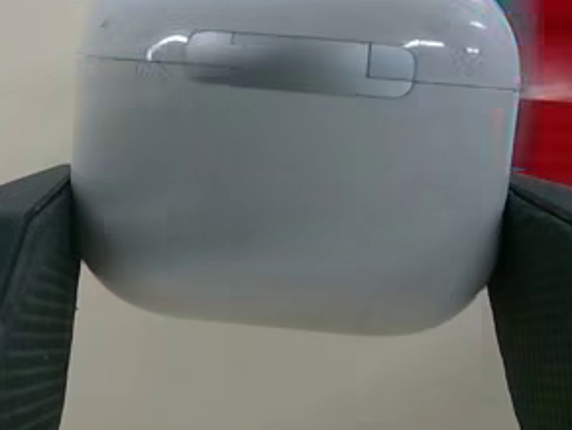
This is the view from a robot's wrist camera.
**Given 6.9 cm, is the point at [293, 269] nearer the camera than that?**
no

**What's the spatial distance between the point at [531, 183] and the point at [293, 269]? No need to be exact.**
about 3 cm

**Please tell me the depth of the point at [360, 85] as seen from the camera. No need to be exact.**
about 8 cm

